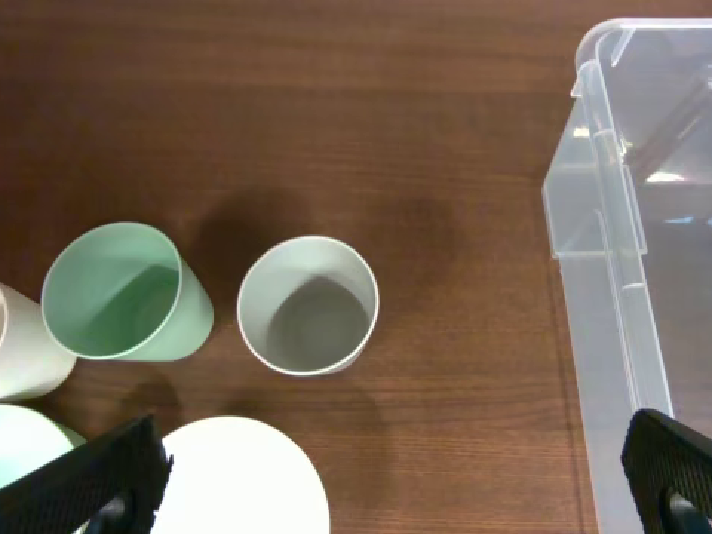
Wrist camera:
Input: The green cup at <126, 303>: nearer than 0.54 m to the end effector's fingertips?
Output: yep
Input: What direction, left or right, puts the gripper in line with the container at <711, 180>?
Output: right
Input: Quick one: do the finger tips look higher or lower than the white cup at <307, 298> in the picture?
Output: lower
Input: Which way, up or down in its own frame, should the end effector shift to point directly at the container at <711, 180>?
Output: down
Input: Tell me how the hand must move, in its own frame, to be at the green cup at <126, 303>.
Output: 0.187 m left / 0.093 m down / 0.211 m forward
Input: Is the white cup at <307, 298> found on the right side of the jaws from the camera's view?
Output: nope
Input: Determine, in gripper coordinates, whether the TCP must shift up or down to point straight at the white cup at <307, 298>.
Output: down
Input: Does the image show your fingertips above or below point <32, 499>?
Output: above
